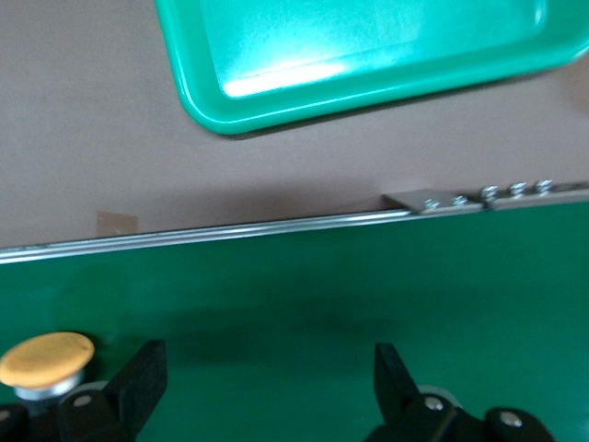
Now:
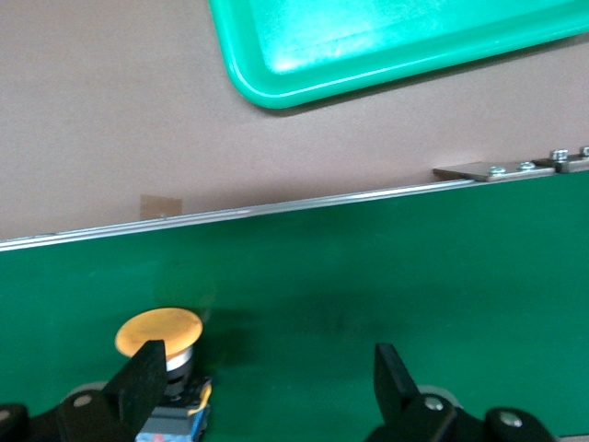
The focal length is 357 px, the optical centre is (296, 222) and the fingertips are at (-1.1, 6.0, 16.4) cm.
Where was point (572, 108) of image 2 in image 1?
[514, 142]
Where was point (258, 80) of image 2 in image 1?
[209, 106]
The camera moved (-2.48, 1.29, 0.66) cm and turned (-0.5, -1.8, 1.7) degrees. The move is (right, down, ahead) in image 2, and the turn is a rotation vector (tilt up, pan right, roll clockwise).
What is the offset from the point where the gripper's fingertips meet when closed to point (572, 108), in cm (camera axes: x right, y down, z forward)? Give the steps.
Match in image 1: (514, 142)
Lens distortion: small
With the camera's turn undone = (514, 142) rotated by (0.5, 1.8, -1.7) degrees = (528, 130)
Shift in x = 528 - 572 = -44 px
Pixels from centre = 528 - 296 = 232 px
Depth = (focal length * move right - pixels from centre * move ahead) / shift = (357 * (-2.48) - 232 * 0.66) / (-44) = (-885.36 - 153.12) / (-44) = -1038.48 / (-44) = 23.6 cm
Right of the camera ≈ 18.5 cm
Down from the camera ≈ -7.6 cm
From the fingertips = (right, down, depth) - fingertips = (18.5, -7.6, 23.6) - (-1.1, 6.0, 16.4) = (19.6, -13.6, 7.2) cm
Between the fingers? no
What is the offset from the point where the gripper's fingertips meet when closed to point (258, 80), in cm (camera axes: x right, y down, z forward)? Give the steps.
Match in image 1: (209, 106)
Lens distortion: small
With the camera's turn undone = (209, 106) rotated by (0.5, 1.8, -1.7) degrees = (217, 106)
Shift in x = 217 - 258 = -41 px
Pixels from centre = 217 - 296 = -79 px
Depth = (focal length * move right - pixels from centre * move ahead) / shift = (357 * (-2.48) - (-79) * 0.66) / (-41) = (-885.36 - (-52.14)) / (-41) = -833.22 / (-41) = 20.3 cm
Right of the camera = (x - centre x) * depth / focal length = (258 - 296) * 20.3 / 357 = -2.2 cm
Down from the camera = (y - centre y) * depth / focal length = (80 - 222) * 20.3 / 357 = -8.1 cm
From the fingertips = (right, down, depth) - fingertips = (-2.2, -8.1, 20.3) - (-1.1, 6.0, 16.4) = (-1.1, -14.1, 3.9) cm
Between the fingers? no
